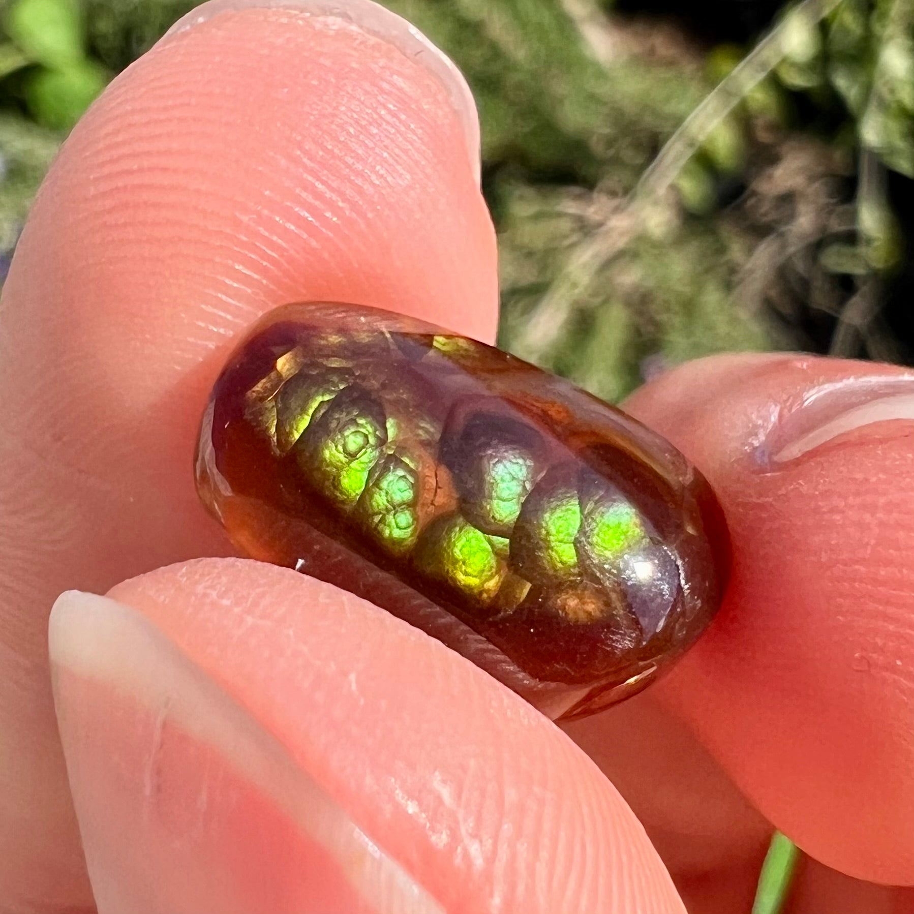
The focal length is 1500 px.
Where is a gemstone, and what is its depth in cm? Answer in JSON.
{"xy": [463, 500], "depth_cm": 4.3}
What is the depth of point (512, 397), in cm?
4.5
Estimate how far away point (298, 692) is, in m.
0.039
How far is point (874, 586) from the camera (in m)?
0.046
